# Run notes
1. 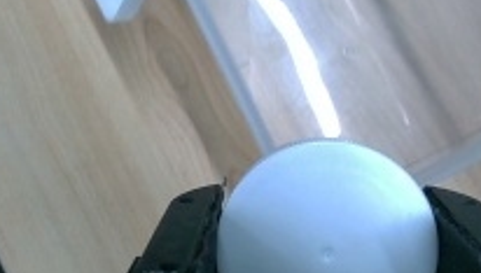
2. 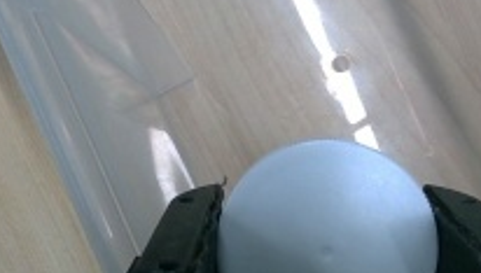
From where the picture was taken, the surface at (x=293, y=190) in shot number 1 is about 3.4 in away.
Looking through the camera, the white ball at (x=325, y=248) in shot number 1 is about 3.3 in away.
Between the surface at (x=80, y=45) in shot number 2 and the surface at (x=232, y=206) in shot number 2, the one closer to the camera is the surface at (x=232, y=206) in shot number 2.
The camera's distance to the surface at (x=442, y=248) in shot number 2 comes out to 3.3 in.
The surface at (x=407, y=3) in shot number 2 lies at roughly 7.6 in from the camera.
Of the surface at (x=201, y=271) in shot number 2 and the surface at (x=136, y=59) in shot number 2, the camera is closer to the surface at (x=201, y=271) in shot number 2.
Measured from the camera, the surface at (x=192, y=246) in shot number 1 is 3.1 in away.
